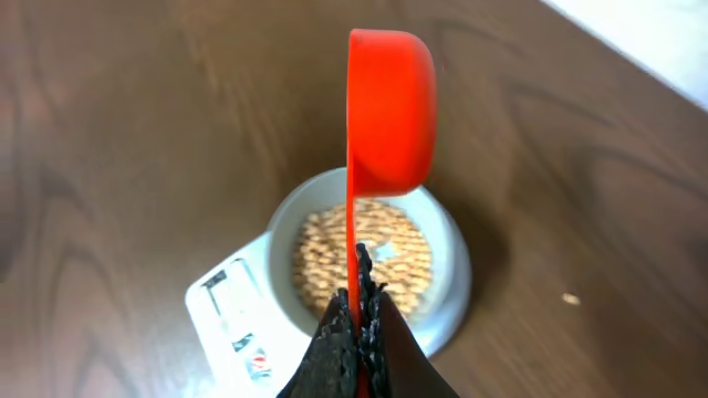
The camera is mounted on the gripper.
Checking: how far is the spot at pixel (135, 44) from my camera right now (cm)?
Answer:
47.4 cm
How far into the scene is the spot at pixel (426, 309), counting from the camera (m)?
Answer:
0.212 m
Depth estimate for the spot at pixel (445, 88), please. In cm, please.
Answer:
36.1 cm
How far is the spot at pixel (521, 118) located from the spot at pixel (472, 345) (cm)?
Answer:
20.7 cm
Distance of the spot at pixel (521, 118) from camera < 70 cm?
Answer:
Yes
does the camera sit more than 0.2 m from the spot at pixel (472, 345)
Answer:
Yes
